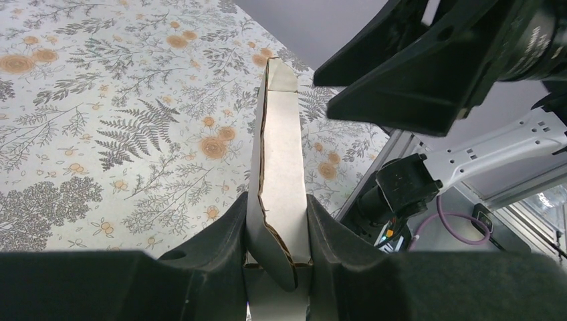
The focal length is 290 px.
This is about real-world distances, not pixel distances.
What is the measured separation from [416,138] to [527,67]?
595mm

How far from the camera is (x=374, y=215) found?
1.637 ft

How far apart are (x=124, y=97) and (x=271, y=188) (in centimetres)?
45.2

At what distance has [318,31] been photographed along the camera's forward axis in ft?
2.396

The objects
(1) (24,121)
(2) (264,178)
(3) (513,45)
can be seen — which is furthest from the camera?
(1) (24,121)

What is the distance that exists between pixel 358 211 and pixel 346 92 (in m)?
0.374

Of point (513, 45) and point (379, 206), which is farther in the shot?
point (379, 206)

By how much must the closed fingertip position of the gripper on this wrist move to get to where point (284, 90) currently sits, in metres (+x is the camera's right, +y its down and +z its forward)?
(0.002, -0.062, 0.022)

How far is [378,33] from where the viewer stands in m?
0.212

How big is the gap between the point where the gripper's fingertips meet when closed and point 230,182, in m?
0.330

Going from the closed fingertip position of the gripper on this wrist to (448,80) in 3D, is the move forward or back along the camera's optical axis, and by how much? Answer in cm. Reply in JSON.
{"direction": "forward", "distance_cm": 2.6}

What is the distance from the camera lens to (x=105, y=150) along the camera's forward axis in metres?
0.414

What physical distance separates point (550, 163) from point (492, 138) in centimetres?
32.7

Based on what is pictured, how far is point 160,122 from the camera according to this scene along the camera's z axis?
47.5 cm

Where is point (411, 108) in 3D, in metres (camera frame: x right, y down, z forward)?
(0.084, -0.036, 0.190)

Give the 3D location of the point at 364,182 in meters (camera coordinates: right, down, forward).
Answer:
(0.161, 0.040, 0.586)

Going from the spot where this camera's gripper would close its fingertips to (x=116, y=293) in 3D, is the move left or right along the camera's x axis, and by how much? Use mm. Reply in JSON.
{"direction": "left", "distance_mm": 16}

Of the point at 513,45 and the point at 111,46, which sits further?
the point at 111,46

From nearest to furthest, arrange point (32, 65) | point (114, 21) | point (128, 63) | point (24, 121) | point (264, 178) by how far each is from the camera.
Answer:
point (264, 178)
point (24, 121)
point (32, 65)
point (128, 63)
point (114, 21)

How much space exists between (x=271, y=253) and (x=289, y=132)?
0.067m

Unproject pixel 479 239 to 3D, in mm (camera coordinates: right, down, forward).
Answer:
(434, 168, 633)

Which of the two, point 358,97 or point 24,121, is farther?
point 24,121

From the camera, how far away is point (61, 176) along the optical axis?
14.66 inches

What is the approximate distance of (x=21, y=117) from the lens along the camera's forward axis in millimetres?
393

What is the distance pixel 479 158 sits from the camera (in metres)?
0.413

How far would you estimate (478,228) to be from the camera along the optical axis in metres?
0.648

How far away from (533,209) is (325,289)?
0.996m
